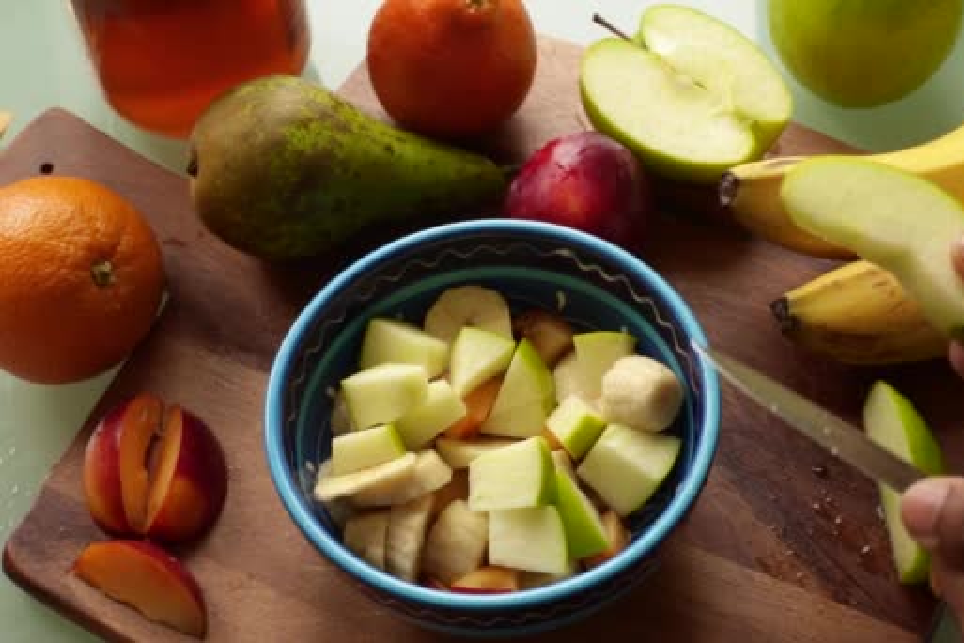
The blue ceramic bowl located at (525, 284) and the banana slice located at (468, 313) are 0.9 in apart.
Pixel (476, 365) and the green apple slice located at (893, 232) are 5.7 in apart.
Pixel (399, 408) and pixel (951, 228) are 7.3 in apart.
